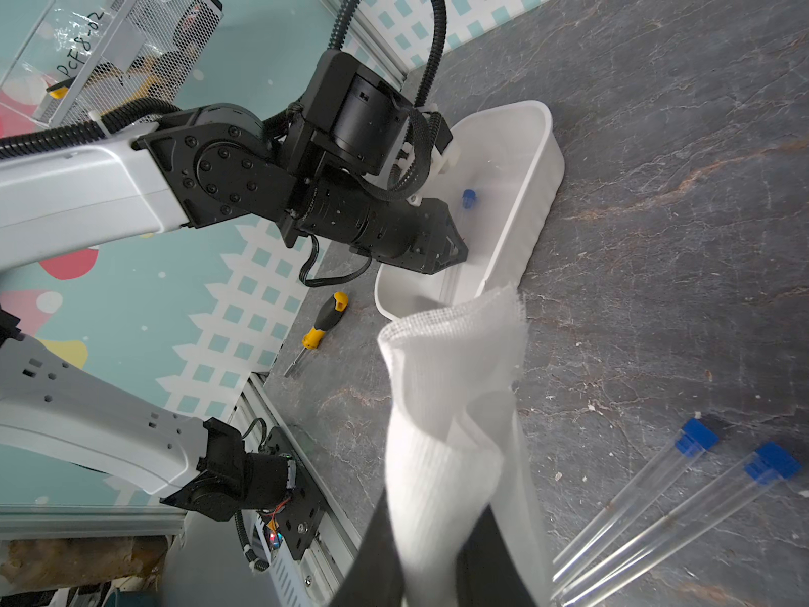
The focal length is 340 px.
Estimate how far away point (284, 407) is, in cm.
58.3
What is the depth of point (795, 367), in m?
0.20
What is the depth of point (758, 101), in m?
0.26
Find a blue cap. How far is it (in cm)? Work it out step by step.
Position in the image: (773, 458)
Endpoints: (757, 481), (785, 451)
Span in pixels = √((785 - 757)² + (481 - 451)²) = 41 px
True span ≈ 2.1 cm
Depth = focal length × true span / span in pixels = 340 × 2.1 / 41 = 17.4 cm
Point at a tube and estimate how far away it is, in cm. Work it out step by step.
Position in the image: (695, 439)
Endpoints: (553, 575), (706, 427)
Span in pixels = √((706 - 553)² + (575 - 427)²) = 213 px
True span ≈ 13.9 cm
Depth = focal length × true span / span in pixels = 340 × 13.9 / 213 = 22.2 cm
